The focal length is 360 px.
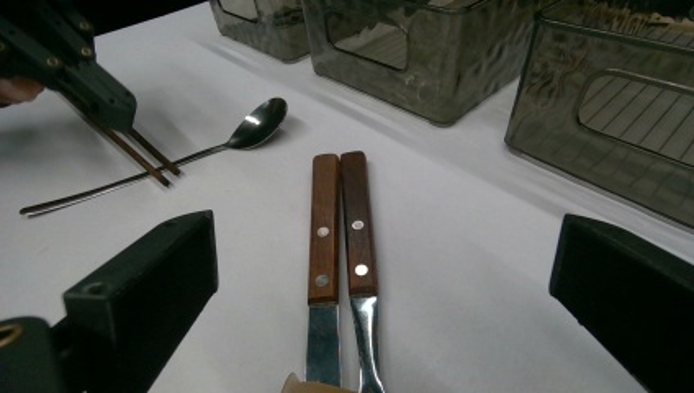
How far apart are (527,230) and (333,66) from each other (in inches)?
7.85

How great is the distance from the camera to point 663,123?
219 millimetres

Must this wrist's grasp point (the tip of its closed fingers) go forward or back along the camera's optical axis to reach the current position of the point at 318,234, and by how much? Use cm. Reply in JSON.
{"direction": "forward", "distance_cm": 6.4}

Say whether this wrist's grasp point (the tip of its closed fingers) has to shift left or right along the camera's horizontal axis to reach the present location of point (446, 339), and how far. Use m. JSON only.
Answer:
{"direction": "right", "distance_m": 0.031}

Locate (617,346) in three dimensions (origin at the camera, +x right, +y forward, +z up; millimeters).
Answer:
(58, 76, -32)

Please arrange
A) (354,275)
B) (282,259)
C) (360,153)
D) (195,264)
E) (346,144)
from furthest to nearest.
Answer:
(346,144)
(360,153)
(282,259)
(354,275)
(195,264)

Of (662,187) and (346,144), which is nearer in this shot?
(662,187)

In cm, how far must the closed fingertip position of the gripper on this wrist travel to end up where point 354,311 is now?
5.8

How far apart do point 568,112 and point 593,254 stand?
0.417 ft

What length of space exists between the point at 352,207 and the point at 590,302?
0.120m

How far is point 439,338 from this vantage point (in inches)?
5.66

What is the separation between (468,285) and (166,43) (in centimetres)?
44.2

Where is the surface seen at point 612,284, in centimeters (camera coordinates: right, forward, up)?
(5.7, 7.6, -1.9)

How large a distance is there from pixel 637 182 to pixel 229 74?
0.328 meters

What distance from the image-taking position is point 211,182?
9.11 inches

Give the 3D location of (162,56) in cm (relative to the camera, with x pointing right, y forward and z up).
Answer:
(-20.7, 39.9, 15.8)

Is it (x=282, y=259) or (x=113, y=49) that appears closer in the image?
(x=282, y=259)

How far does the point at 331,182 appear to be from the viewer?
200 mm

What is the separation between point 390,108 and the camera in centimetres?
26.7

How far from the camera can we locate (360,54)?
26.5 centimetres

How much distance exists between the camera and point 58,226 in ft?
0.716

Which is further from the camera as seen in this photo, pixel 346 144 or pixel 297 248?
pixel 346 144

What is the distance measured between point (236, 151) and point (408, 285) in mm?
157

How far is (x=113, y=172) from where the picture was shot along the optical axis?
0.252m

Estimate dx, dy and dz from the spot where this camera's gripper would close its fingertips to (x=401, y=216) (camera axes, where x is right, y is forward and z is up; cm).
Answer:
(2.1, 7.9, -0.4)

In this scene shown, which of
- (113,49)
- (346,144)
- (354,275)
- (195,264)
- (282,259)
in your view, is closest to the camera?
(195,264)

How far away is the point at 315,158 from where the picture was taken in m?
0.216
